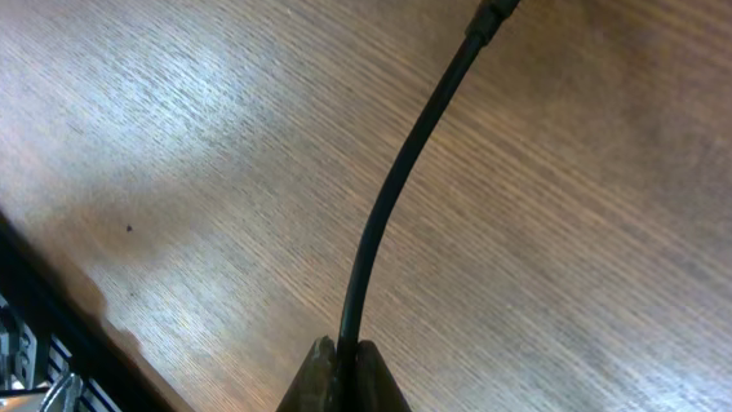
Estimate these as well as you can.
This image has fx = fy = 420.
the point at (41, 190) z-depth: 271 millimetres
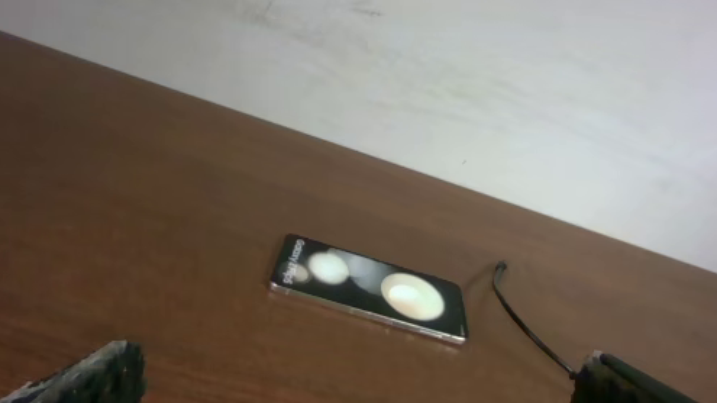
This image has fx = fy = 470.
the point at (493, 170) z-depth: 635 millimetres
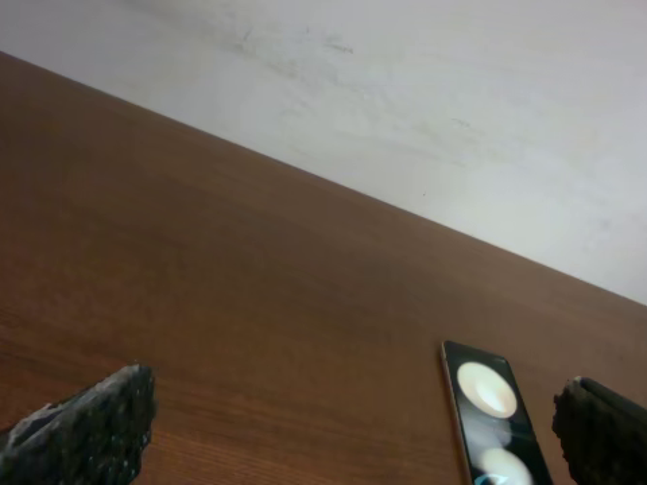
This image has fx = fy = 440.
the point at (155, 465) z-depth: 240 millimetres
